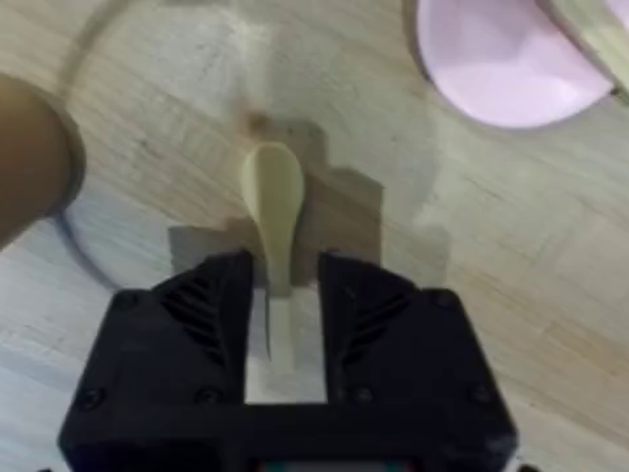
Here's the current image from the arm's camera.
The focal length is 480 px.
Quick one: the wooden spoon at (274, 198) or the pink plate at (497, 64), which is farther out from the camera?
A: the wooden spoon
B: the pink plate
A: the wooden spoon
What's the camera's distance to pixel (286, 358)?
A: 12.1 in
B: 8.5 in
B: 8.5 in
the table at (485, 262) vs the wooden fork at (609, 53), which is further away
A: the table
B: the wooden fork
A: the table
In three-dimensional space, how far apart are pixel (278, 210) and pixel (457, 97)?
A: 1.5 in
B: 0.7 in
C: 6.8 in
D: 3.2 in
D: 3.2 in
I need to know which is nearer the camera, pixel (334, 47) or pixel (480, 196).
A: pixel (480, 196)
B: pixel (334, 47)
B: pixel (334, 47)
